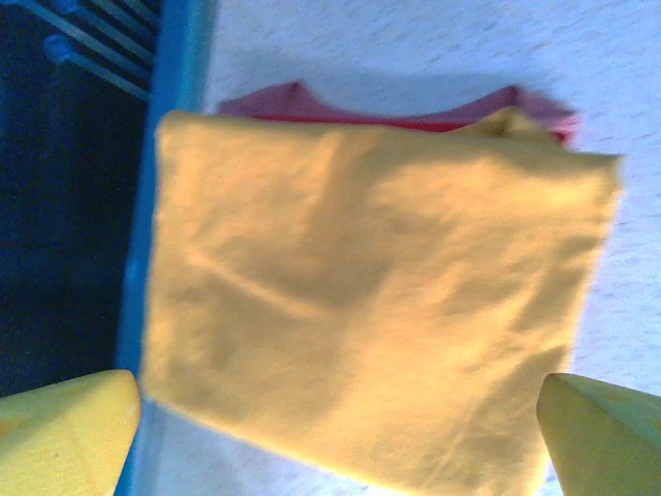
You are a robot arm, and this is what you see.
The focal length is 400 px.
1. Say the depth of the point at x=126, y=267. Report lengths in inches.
15.1 inches.
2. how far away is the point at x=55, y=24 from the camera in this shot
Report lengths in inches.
11.4 inches.
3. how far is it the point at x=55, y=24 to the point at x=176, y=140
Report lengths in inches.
5.9 inches.
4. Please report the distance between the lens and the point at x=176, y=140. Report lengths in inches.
9.7 inches.
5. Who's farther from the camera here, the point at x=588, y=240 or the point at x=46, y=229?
The point at x=46, y=229.
